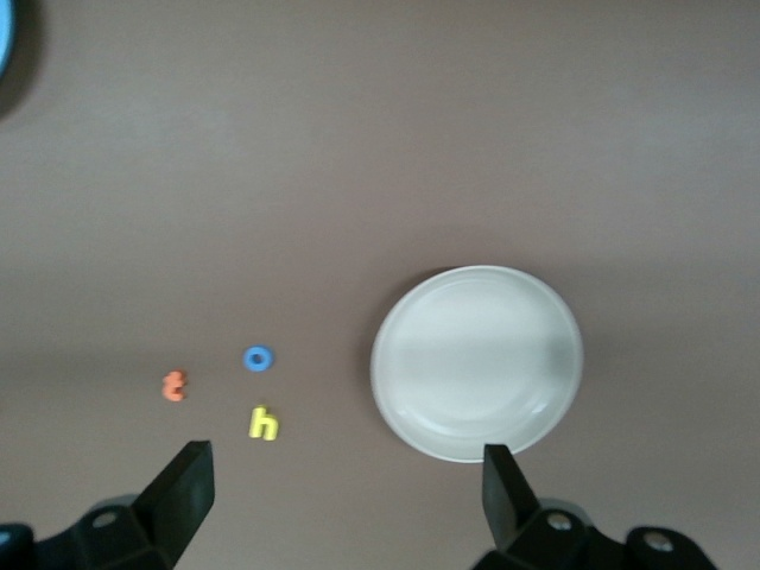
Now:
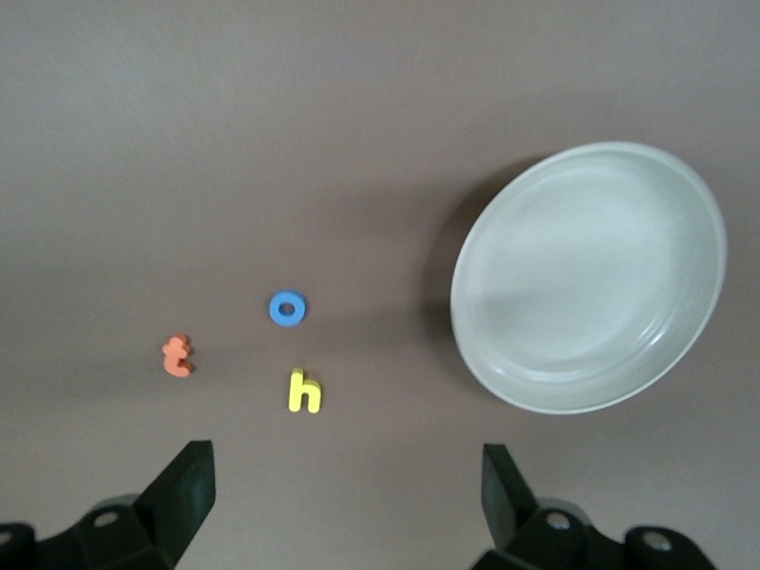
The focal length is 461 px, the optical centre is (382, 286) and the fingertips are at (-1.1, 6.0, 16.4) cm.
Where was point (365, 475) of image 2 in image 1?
[306, 497]
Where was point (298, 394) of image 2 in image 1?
[259, 424]
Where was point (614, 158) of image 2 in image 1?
[501, 276]
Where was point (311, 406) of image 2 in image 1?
[269, 435]
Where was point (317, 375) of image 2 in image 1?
[276, 412]
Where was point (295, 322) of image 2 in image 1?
[262, 369]
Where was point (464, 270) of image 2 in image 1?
[387, 341]
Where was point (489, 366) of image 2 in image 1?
[404, 419]
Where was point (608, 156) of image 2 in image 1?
[496, 273]
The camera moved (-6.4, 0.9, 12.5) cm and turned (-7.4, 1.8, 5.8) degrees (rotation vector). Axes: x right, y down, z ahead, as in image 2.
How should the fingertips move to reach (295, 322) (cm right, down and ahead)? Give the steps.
In image 1: (262, 369)
Lens distortion: small
Corrected for the turn = (262, 369) rotated by (7.4, -1.8, -5.8) degrees = (254, 321)
Shift in x = 254 - 295 = -41 px
Pixels from centre = 254 - 382 = -128 px
Depth = (focal length · move right - pixels from centre · move ahead) / shift = (461 · (-6.4) - (-128) · 12.5) / (-41) = (-2950.4 - (-1600)) / (-41) = -1350.4 / (-41) = 32.9 cm
Right of the camera = (x - centre x) · depth / focal length = (295 - 382) · 32.9 / 461 = -6.2 cm
Down from the camera = (y - centre y) · depth / focal length = (322 - 286) · 32.9 / 461 = 2.6 cm
Offset = (right, down, depth) - fingertips = (-6.2, 2.6, 32.9) - (-1.1, 6.0, 16.4) = (-5.1, -3.4, 16.5) cm
If I closed now, would that point be between the fingertips? no
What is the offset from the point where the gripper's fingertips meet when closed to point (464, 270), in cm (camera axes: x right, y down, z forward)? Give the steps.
In image 1: (387, 341)
Lens distortion: small
Corrected for the turn = (387, 341) rotated by (7.4, -1.8, -5.8) degrees = (375, 281)
Shift in x = 375 - 464 = -89 px
Pixels from centre = 375 - 382 = -7 px
Depth = (focal length · move right - pixels from centre · move ahead) / shift = (461 · (-6.4) - (-7) · 12.5) / (-89) = (-2950.4 - (-87.5)) / (-89) = -2862.9 / (-89) = 32.2 cm
Right of the camera = (x - centre x) · depth / focal length = (464 - 382) · 32.2 / 461 = 5.7 cm
Down from the camera = (y - centre y) · depth / focal length = (270 - 286) · 32.2 / 461 = -1.1 cm
Offset = (right, down, depth) - fingertips = (5.7, -1.1, 32.2) - (-1.1, 6.0, 16.4) = (6.8, -7.1, 15.8) cm
If I closed now, would that point be between the fingertips? no
